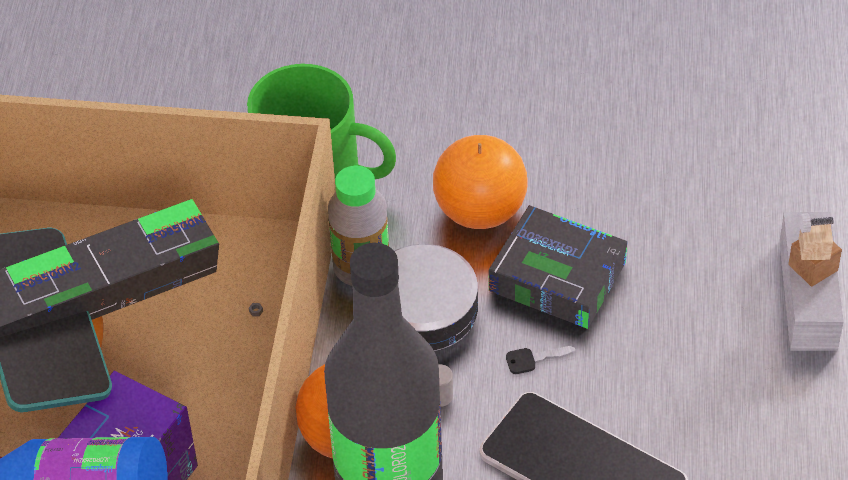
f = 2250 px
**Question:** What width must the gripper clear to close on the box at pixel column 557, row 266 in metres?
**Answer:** 0.09 m.

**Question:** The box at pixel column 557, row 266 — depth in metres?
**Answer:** 1.74 m.

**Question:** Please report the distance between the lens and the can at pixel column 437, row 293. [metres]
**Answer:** 1.72 m.

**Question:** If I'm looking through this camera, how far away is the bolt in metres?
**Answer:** 1.67 m.

